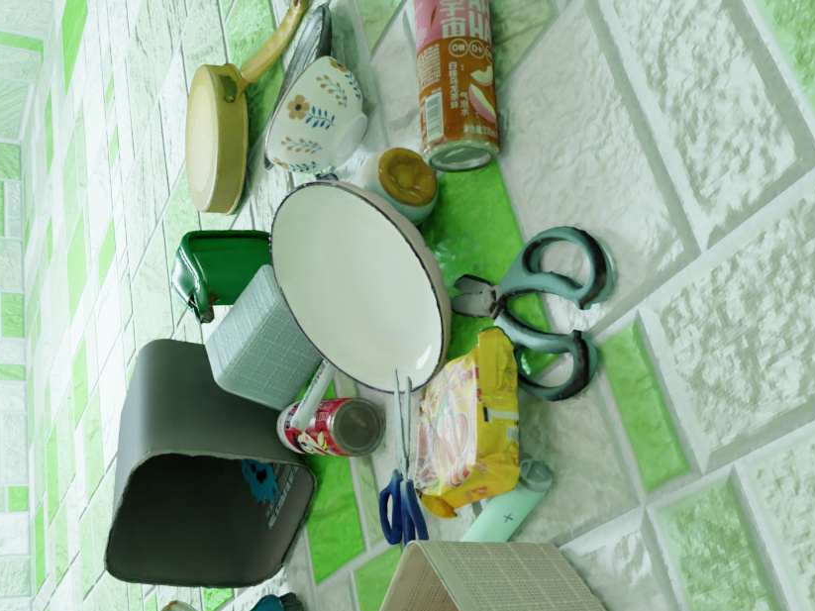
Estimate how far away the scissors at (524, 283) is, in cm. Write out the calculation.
Edges: (552, 227), (551, 401)
True size parallel to the image plane ≈ 12.2 cm
Apparent size = sqrt((552 - 551)^2 + (401 - 227)^2) = 174 px
Focal length ≈ 910 px
Distance = focal length * true size / apparent size = 910 * 12.2 / 174 = 63.8 cm
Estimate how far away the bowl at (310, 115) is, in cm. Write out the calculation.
Edges: (346, 67), (287, 170)
True size parallel to the image plane ≈ 11.3 cm
Apparent size = sqrt((346 - 287)^2 + (170 - 67)^2) = 119 px
Distance = focal length * true size / apparent size = 910 * 11.3 / 119 = 86.4 cm
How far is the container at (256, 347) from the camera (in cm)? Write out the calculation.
Edges: (283, 296), (217, 385)
True size parallel to the image plane ≈ 11.2 cm
Apparent size = sqrt((283 - 217)^2 + (385 - 296)^2) = 111 px
Distance = focal length * true size / apparent size = 910 * 11.2 / 111 = 91.8 cm
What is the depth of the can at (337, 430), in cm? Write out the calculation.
Edges: (276, 427), (385, 427)
True size parallel to the image plane ≈ 10.3 cm
Apparent size = 385 - 276 = 109 px
Distance = focal length * true size / apparent size = 910 * 10.3 / 109 = 86.0 cm
